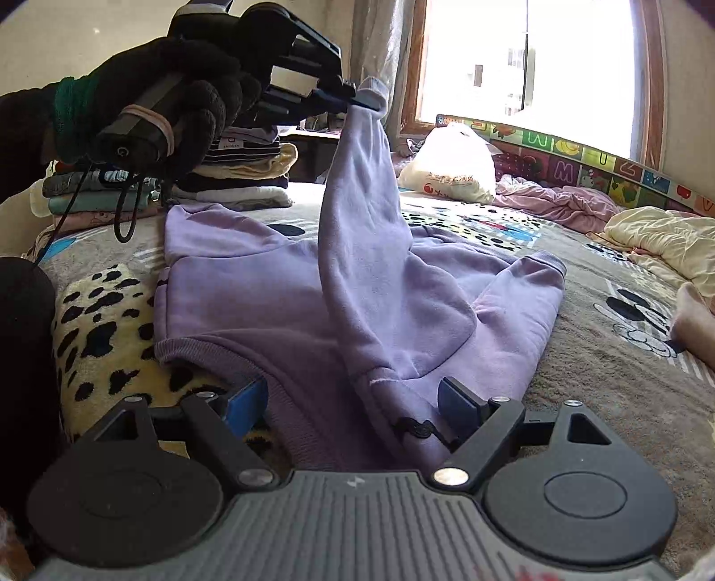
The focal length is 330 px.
depth from camera for the alphabet mat seen at (577, 163)
(in cm) Roughly is fine. Answer: 129 cm
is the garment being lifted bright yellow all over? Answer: No, it's lavender.
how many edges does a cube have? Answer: A cube has 12 edges.
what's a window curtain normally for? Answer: It blocks light and gives privacy.
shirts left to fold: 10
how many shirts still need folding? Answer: 10 shirts
If I'm looking through this camera, how far away is the spot at pixel (163, 127) (cm)? Roughly is fine. Answer: 15 cm
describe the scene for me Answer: A gripper is holding up part of a lavender garment spread on a patterned bed-like surface, with folded clothes, bunched fabric and a bright window behind it.
